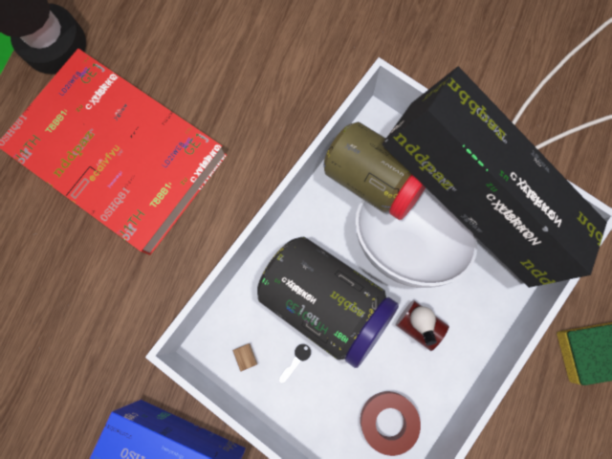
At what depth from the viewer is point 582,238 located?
17.59 inches

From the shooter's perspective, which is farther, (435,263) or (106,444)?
(435,263)

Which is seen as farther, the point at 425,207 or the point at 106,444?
the point at 425,207

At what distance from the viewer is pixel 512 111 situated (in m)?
0.597

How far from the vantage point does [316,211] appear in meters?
0.575

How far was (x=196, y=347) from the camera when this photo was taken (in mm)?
548

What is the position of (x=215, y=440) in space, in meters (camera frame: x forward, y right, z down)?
(0.510, -0.095, 0.223)

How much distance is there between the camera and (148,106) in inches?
22.66

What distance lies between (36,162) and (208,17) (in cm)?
28.1

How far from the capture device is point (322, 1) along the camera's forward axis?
0.633 m

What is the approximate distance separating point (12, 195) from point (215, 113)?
0.875ft

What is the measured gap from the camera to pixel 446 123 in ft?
1.336

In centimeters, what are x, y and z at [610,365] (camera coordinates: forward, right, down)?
(50.9, 32.1, 14.4)

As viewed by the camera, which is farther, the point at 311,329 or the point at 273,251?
the point at 273,251

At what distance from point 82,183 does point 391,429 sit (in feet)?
1.461

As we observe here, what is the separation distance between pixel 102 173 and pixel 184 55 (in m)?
0.187

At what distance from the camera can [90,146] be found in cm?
56.7
